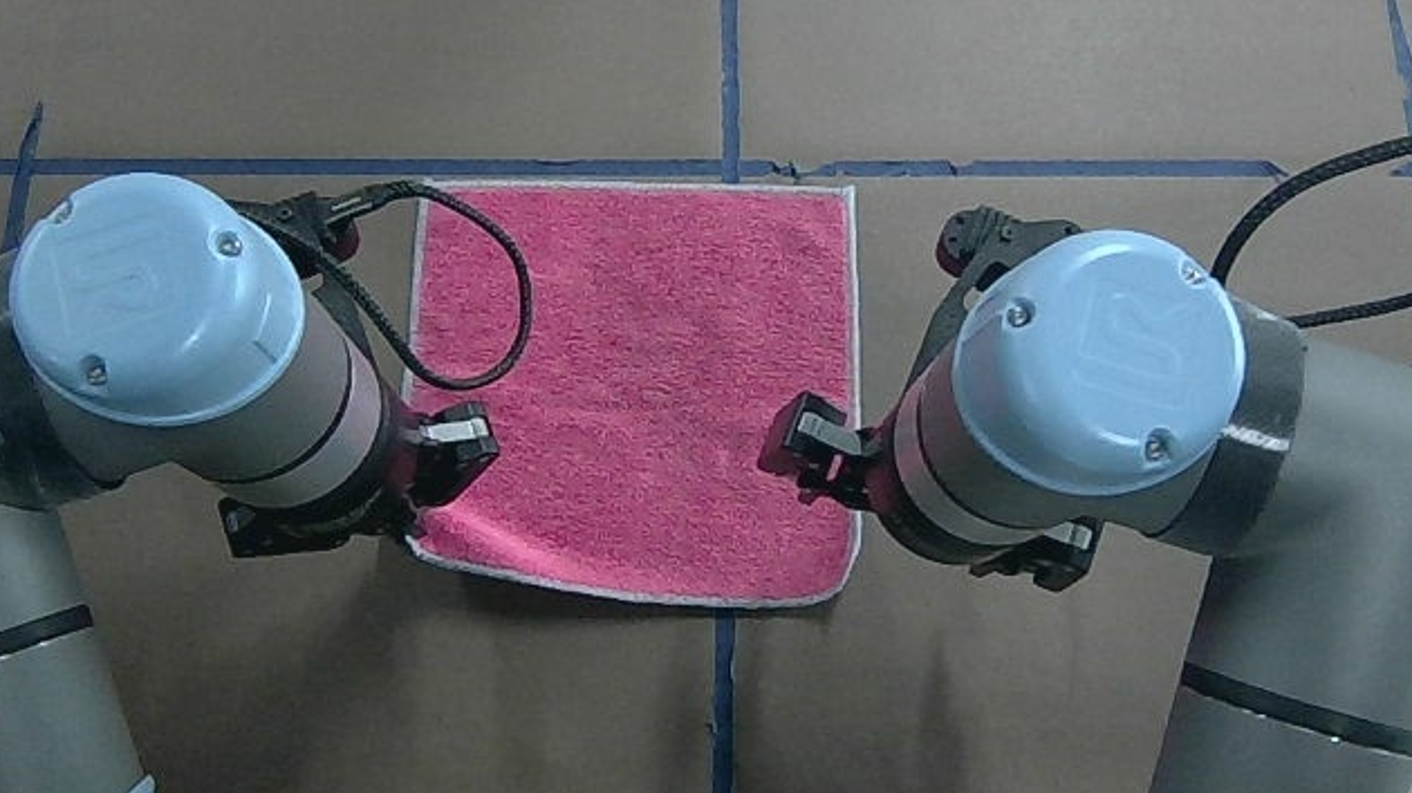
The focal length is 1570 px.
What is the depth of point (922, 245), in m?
0.884
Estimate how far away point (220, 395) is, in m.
0.489
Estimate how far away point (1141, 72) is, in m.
0.926
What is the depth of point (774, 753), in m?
0.786
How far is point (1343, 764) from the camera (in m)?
0.467
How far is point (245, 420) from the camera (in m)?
0.512
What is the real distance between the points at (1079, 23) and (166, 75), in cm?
53.7
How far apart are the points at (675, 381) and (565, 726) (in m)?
0.189
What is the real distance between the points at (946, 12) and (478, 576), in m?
0.429
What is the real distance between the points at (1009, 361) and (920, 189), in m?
0.455
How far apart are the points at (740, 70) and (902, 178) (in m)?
0.117
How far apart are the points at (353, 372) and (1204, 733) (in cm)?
32.0
